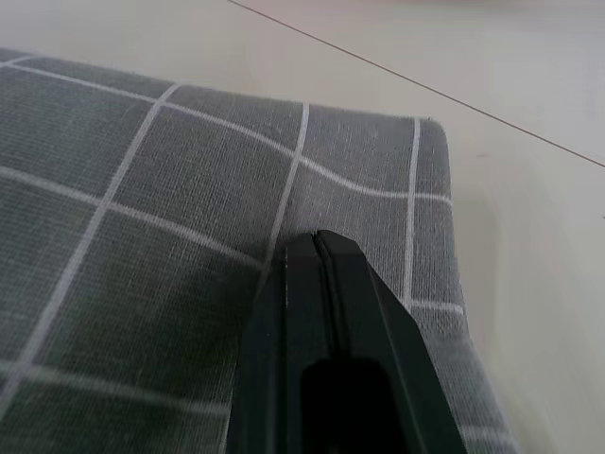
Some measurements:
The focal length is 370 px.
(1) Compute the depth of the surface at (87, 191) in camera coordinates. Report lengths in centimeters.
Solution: Approx. 8.3 centimetres.
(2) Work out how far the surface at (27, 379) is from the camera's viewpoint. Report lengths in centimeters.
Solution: Approx. 6.5 centimetres.
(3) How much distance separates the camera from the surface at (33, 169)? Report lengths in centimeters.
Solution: Approx. 8.2 centimetres.
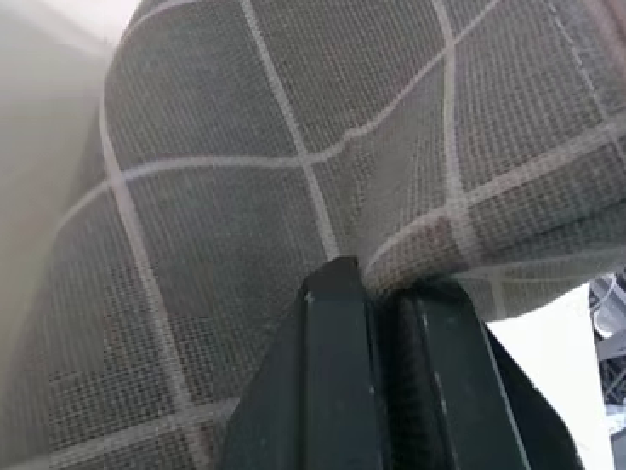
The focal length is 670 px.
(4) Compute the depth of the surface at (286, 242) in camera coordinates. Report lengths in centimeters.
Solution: Approx. 11.1 centimetres.
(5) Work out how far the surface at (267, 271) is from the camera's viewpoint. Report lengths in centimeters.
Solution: Approx. 10.8 centimetres.
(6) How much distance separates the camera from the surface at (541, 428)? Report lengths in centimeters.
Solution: Approx. 6.5 centimetres.
